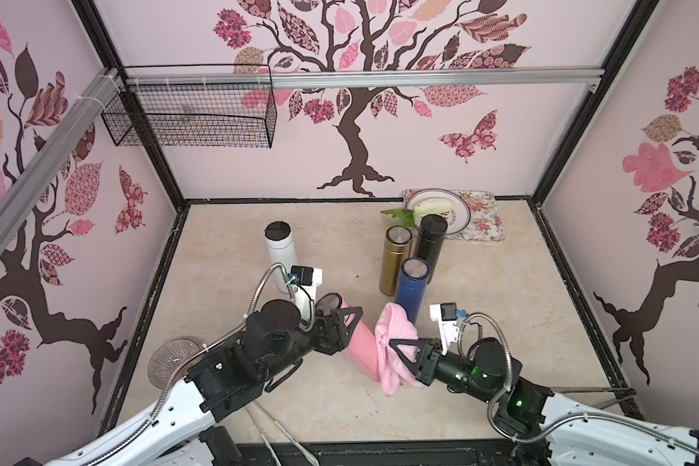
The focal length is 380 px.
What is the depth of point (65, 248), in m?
0.763
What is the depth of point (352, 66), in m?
0.947
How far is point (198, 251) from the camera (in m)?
1.109
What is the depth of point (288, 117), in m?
1.054
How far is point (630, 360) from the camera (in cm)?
90.2
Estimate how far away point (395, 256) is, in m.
0.889
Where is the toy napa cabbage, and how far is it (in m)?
(424, 207), 1.155 m
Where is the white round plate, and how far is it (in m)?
(443, 202), 1.168 m
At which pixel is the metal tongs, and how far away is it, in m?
(305, 451), 0.752 m
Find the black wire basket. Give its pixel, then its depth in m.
(135, 115), 0.980 m
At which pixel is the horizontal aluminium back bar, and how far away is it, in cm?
(131, 76), 93.0 cm
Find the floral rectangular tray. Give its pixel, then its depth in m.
(486, 224), 1.175 m
